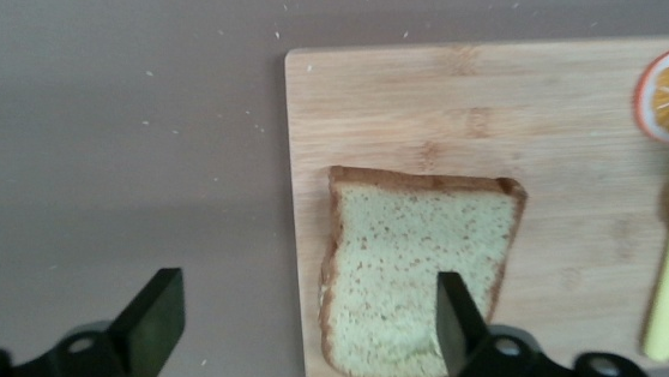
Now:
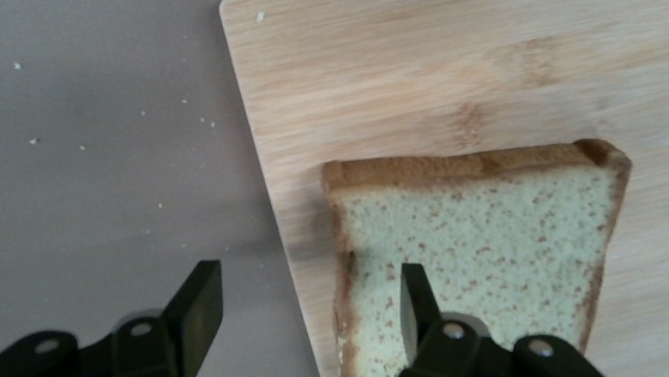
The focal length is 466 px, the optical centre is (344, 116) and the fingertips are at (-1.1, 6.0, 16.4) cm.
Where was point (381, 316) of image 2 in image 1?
[353, 274]
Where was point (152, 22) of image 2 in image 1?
[239, 60]
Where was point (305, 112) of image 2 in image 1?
[325, 131]
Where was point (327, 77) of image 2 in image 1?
[343, 111]
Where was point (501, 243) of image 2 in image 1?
[438, 236]
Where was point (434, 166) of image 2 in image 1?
[402, 178]
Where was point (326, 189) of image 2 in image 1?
[332, 180]
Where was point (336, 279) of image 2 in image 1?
[327, 245]
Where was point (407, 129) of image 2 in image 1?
[388, 152]
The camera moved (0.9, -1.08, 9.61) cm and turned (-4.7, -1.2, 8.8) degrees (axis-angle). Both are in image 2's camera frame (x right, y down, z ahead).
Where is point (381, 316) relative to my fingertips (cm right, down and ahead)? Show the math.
Same point in image 1: (353, 274)
Lens distortion: small
With the camera's turn undone = (353, 274) rotated by (4.7, 1.2, -8.8) degrees = (383, 229)
Parallax in y = 229 - 316 = -87 px
Pixels from centre = 229 - 116 = 113 px
Depth = (focal length · move down - pixels from centre · move ahead) / parallax = (466 · (-1.08) - 113 · 9.61) / (-87) = (-503.28 - 1085.93) / (-87) = -1589.21 / (-87) = 18.3 cm
Right of the camera = (x - centre x) · depth / focal length = (381 - 344) · 18.3 / 466 = 1.5 cm
Down from the camera = (y - centre y) · depth / focal length = (316 - 116) · 18.3 / 466 = 7.9 cm
Offset = (right, down, depth) - fingertips = (1.5, 7.9, 18.3) - (-1.1, 6.0, 16.4) = (2.6, 1.9, 1.9) cm
Would the fingertips close on that exact spot? no
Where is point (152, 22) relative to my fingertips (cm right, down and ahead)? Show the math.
Same point in image 1: (239, 60)
Lens distortion: small
With the camera's turn undone = (239, 60) rotated by (4.7, 1.2, -8.8) degrees = (238, 37)
Parallax in x = 238 - 152 = 86 px
Pixels from centre = 238 - 344 = -106 px
Depth = (focal length · move right - pixels from centre · move ahead) / parallax = (466 · 0.9 - (-106) · 9.61) / 86 = (419.4 - (-1018.66)) / 86 = 1438.06 / 86 = 16.7 cm
Right of the camera = (x - centre x) · depth / focal length = (152 - 344) · 16.7 / 466 = -6.9 cm
Down from the camera = (y - centre y) · depth / focal length = (22 - 116) · 16.7 / 466 = -3.4 cm
Offset = (right, down, depth) - fingertips = (-6.9, -3.4, 16.7) - (-1.1, 6.0, 16.4) = (-5.8, -9.4, 0.3) cm
Would the fingertips close on that exact spot? no
